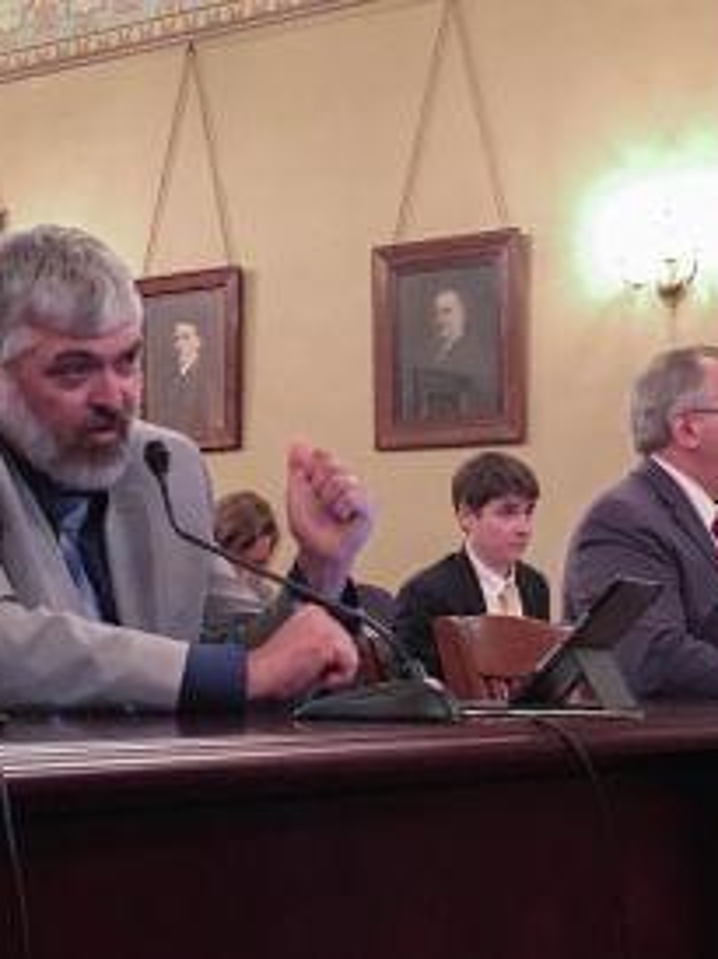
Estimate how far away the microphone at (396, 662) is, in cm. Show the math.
Edges: (153, 440), (387, 719)
True size across the view ≈ 31.1 cm
Apparent size = √((387 - 153)² + (719 - 440)²) = 364 px
Focal length ≈ 2110 px
Distance = focal length × true size / apparent size = 2110 × 31.1 / 364 = 180.3 cm
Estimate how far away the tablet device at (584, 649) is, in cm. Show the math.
Edges: (509, 702), (660, 587)
True size across the view ≈ 19.5 cm
Apparent size = √((660 - 509)² + (702 - 587)²) = 190 px
Distance = focal length × true size / apparent size = 2110 × 19.5 / 190 = 216.6 cm
